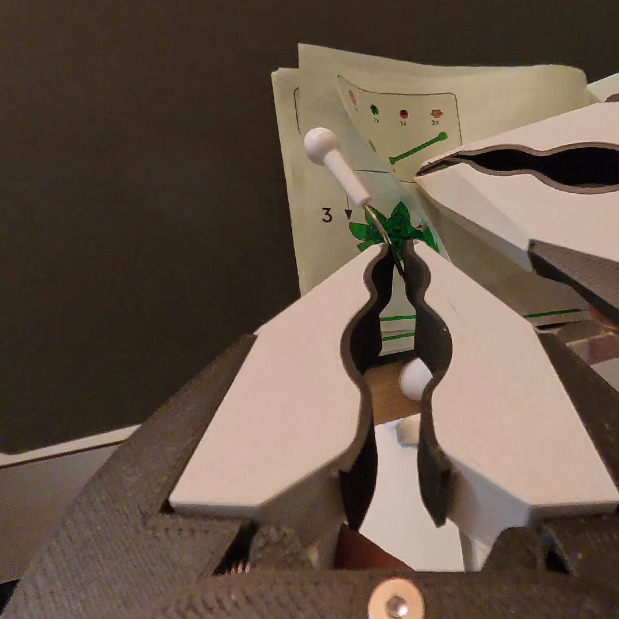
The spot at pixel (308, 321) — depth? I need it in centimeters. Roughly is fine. 10 cm
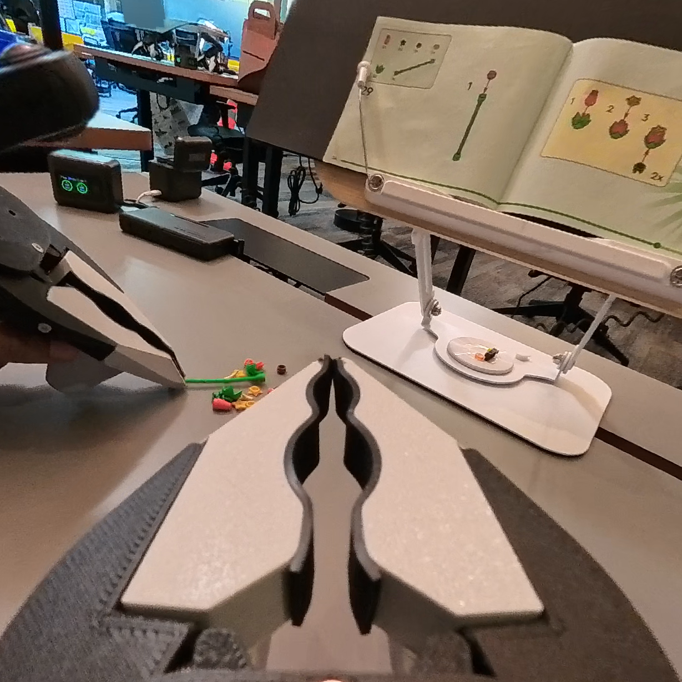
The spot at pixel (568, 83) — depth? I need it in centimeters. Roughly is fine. 29 cm
